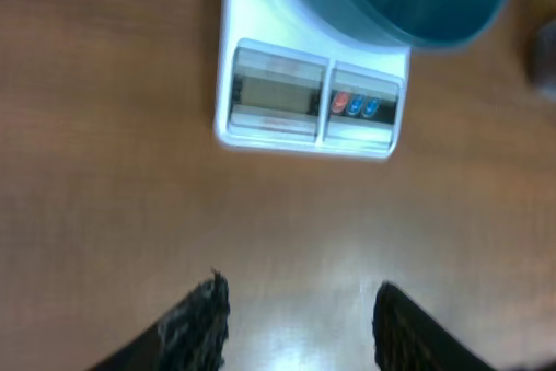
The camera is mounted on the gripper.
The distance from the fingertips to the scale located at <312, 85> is 0.19 m.
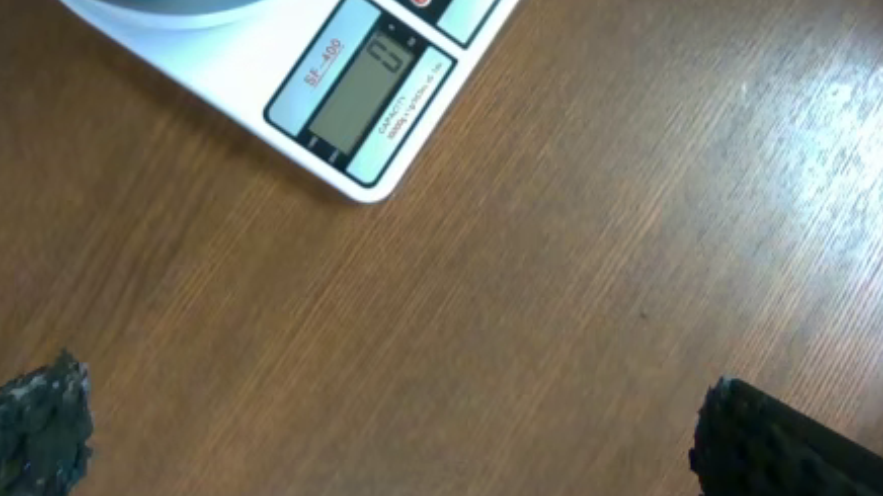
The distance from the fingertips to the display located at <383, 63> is 0.20 m.
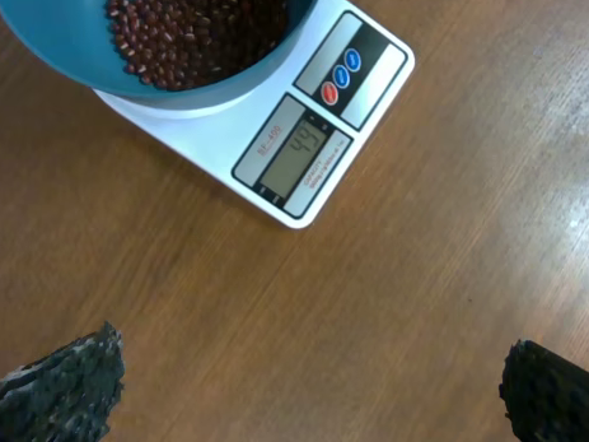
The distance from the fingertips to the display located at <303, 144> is 0.20 m.
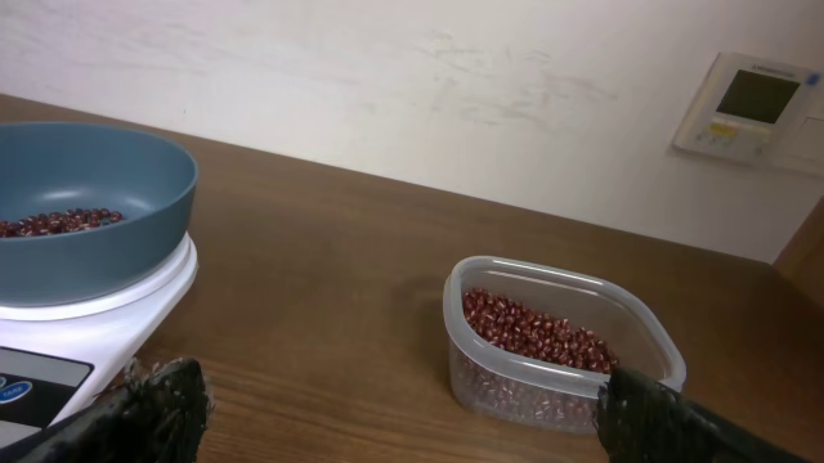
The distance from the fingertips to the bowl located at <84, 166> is 0.37 m.
